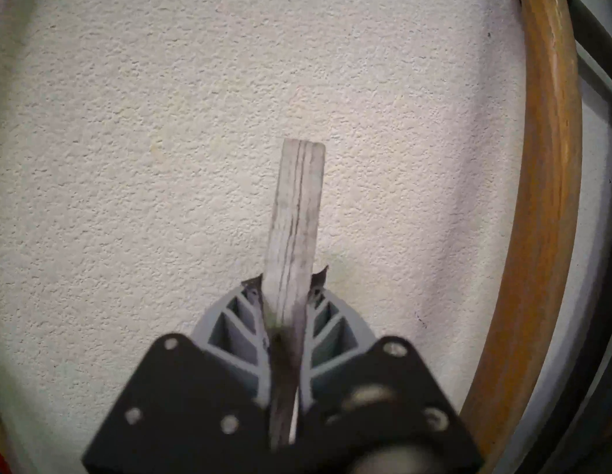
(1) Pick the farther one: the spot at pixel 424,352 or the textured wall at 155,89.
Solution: It's the spot at pixel 424,352.
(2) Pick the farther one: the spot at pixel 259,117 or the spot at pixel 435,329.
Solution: It's the spot at pixel 435,329.
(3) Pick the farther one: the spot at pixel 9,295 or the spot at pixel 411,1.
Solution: It's the spot at pixel 411,1.
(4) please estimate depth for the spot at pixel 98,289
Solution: Somewhere near 15.9 centimeters.
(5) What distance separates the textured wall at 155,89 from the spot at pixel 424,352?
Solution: Roughly 26.3 centimeters in a straight line.
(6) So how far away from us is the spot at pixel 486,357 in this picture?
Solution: 15.1 centimeters, roughly.
